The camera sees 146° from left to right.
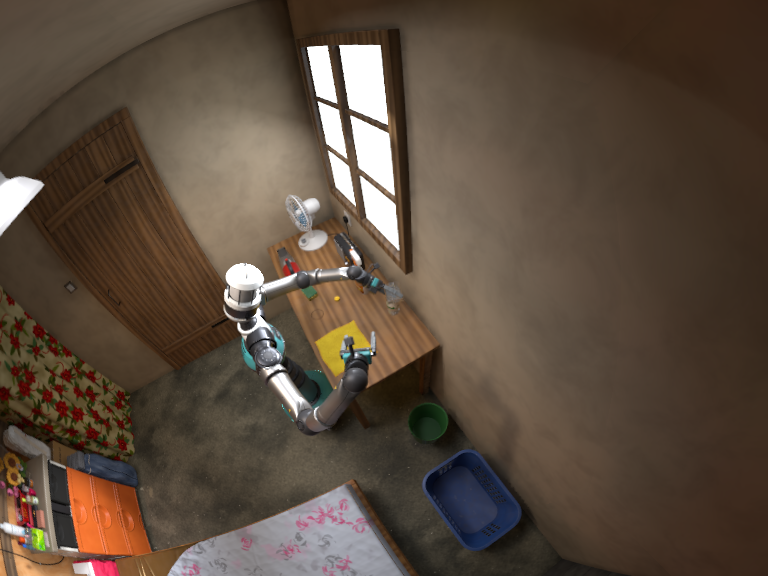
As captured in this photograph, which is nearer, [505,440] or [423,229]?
[423,229]

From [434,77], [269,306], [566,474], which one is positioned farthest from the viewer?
[269,306]

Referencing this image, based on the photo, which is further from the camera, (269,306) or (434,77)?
(269,306)

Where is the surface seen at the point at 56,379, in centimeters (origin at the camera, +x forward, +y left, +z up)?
(119.5, 242.3, -67.7)

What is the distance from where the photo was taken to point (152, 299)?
1755 mm

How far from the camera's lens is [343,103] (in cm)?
109.0

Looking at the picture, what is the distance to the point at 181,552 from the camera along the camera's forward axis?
3.189 ft

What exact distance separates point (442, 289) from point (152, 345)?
235.1 cm

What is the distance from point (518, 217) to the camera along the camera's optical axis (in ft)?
2.102

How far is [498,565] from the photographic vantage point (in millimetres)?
1204

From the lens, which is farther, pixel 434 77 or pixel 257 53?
pixel 257 53

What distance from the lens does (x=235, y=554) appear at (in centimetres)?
101.6

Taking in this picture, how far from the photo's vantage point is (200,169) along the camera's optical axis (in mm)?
1464

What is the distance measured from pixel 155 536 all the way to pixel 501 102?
3.214 m

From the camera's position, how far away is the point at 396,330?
153.4 centimetres

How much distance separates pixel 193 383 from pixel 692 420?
3.023 meters

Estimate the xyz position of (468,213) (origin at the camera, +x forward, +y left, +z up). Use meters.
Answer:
(0.809, -0.238, 0.210)

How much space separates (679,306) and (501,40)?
0.582 meters

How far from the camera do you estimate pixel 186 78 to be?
107.2 centimetres

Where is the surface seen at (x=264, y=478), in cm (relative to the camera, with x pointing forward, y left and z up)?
(170.1, 83.5, -133.1)

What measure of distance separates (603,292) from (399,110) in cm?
73.6

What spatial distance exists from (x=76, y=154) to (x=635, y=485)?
2.750 meters

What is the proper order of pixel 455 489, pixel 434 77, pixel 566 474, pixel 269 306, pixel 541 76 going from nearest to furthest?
pixel 541 76 < pixel 434 77 < pixel 566 474 < pixel 455 489 < pixel 269 306
